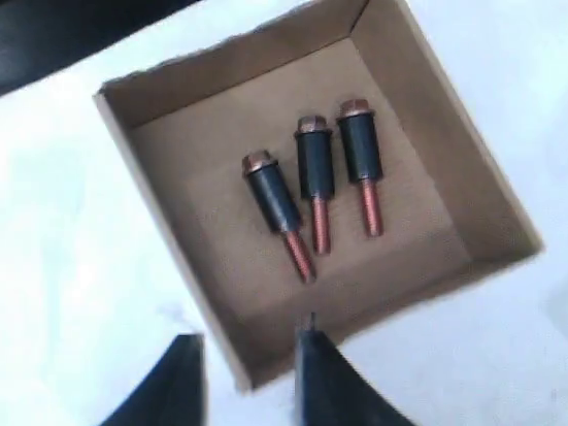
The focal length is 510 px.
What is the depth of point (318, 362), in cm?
9.7
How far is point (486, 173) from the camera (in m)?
0.257
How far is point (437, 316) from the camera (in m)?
0.286
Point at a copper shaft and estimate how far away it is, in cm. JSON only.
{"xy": [294, 242], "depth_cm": 27.9}
